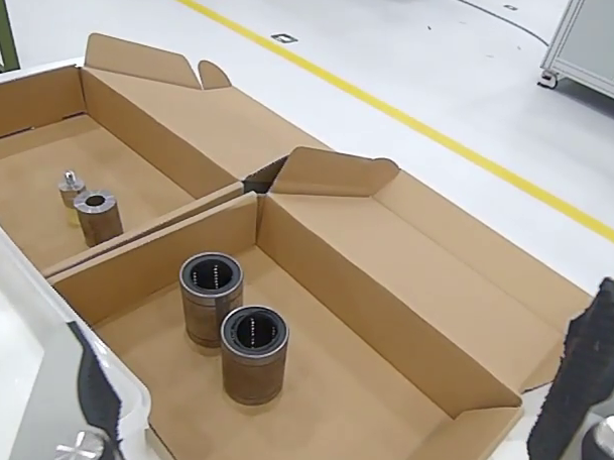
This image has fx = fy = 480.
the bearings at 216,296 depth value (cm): 39.2
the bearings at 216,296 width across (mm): 48
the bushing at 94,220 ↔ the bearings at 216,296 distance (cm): 17.3
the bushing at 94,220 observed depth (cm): 46.3
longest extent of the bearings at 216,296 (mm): 87
